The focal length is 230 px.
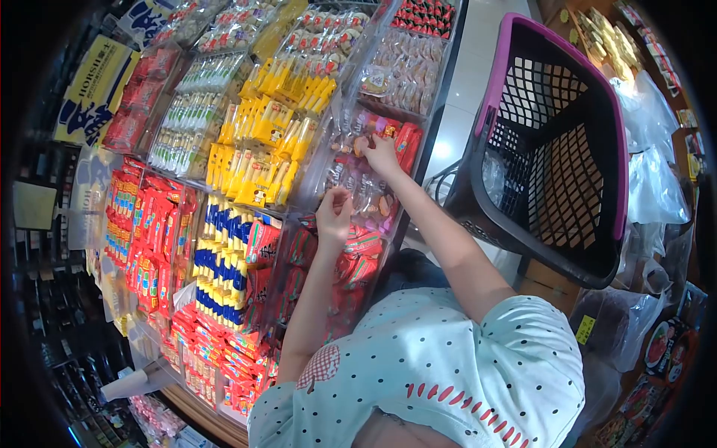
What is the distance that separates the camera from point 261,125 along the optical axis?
356mm

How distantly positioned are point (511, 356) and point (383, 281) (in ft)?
1.633

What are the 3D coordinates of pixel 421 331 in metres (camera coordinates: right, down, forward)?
(0.060, 0.103, 0.221)

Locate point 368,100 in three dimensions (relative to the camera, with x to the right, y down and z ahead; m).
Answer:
(0.011, -0.334, 0.512)

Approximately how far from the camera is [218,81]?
0.324 metres

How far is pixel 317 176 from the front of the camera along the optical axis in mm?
531

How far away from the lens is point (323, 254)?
0.387 meters

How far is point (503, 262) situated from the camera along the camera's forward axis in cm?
152.2

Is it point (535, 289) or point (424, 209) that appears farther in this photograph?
point (535, 289)

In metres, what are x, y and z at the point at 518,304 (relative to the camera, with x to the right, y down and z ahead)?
(0.159, 0.073, 0.191)

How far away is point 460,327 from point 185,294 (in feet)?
1.848

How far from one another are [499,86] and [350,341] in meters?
0.428

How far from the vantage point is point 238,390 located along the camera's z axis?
64.7 cm

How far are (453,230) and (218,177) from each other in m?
0.445

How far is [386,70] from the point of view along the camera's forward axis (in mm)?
486

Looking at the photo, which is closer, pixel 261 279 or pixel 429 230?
pixel 429 230

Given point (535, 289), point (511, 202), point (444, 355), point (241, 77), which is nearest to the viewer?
point (444, 355)

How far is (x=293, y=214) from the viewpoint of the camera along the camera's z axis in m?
0.545

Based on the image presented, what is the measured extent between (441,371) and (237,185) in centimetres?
40.9

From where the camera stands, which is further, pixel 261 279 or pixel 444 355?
pixel 261 279

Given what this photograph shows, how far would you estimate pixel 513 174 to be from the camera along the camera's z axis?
693mm

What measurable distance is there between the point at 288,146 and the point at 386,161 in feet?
0.619

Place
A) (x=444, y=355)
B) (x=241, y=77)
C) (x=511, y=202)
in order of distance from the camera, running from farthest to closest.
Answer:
(x=511, y=202), (x=241, y=77), (x=444, y=355)
